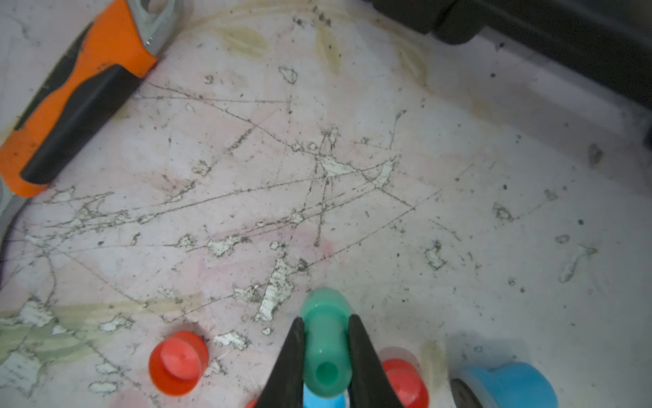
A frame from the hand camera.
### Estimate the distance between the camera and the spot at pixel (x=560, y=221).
11.0 cm

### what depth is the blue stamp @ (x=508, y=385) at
9.6 cm

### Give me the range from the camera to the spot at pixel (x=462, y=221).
11.2 cm

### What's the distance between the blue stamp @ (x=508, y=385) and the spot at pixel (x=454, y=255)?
5.2 cm

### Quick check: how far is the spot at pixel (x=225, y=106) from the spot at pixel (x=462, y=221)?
13.0 cm

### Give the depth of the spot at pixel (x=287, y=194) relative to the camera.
11.5 cm

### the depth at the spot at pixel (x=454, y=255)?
11.2 cm

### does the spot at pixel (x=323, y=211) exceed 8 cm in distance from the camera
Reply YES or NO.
YES

